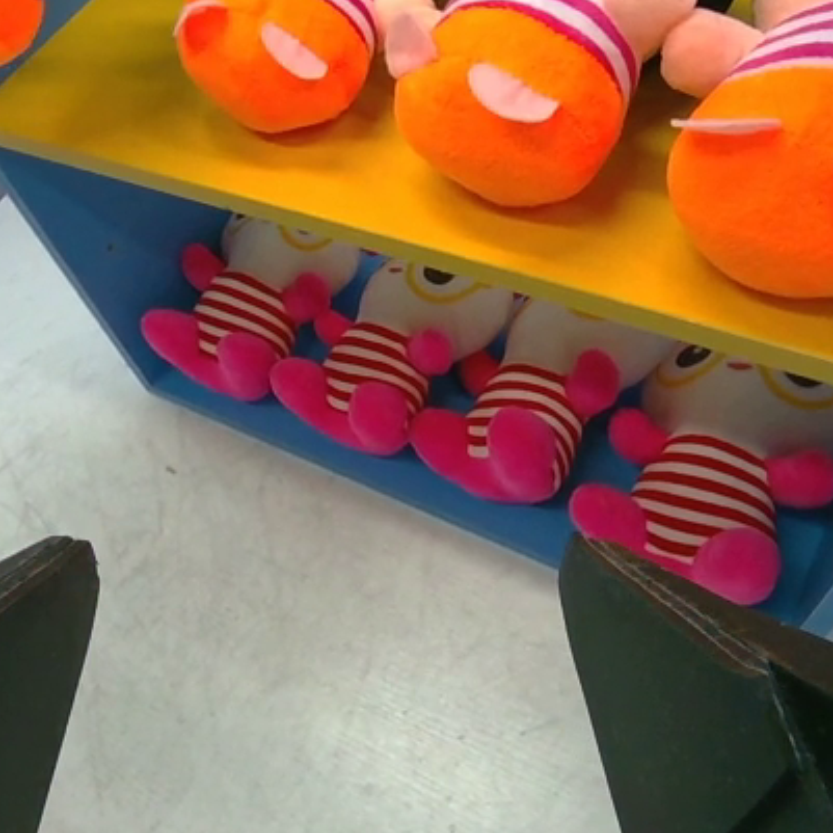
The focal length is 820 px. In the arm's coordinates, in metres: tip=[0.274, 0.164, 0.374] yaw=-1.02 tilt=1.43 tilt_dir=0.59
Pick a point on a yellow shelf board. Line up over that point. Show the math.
Yellow shelf board: at (104, 100)
Where the gripper would land: (483, 816)
Gap right in the image ~ -0.147 m
Gap up in the image ~ 0.321 m
Image right, in the arm's axes = (cos(yaw), sin(yaw)) = (cos(-1.02), sin(-1.02)) = (0.523, -0.852)
Image up, in the arm's axes = (-sin(yaw), cos(yaw)) = (0.852, 0.523)
Move = gap right * image right + gap up * image up = -0.147 * (0.523, -0.852) + 0.321 * (0.852, 0.523) = (0.197, 0.293) m
New position = tip + move = (0.274, 0.164) + (0.197, 0.293) = (0.471, 0.457) m
Distance to move = sqrt(0.197**2 + 0.293**2) = 0.353 m
Lined up before the move (within 0.02 m)? 0.353 >= 0.02, so no
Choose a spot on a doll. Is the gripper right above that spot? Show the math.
Doll: at (509, 451)
Where the gripper would land: (483, 816)
Gap right in the image ~ 0.040 m
Gap up in the image ~ 0.184 m
Image right, in the arm's axes = (cos(yaw), sin(yaw)) = (cos(-1.02), sin(-1.02)) = (0.523, -0.852)
Image up, in the arm's axes = (-sin(yaw), cos(yaw)) = (0.852, 0.523)
Move = gap right * image right + gap up * image up = 0.040 * (0.523, -0.852) + 0.184 * (0.852, 0.523) = (0.178, 0.062) m
New position = tip + move = (0.274, 0.164) + (0.178, 0.062) = (0.452, 0.226) m
Distance to move = sqrt(0.178**2 + 0.062**2) = 0.188 m
Lined up (within 0.02 m)? 0.188 >= 0.02, so no
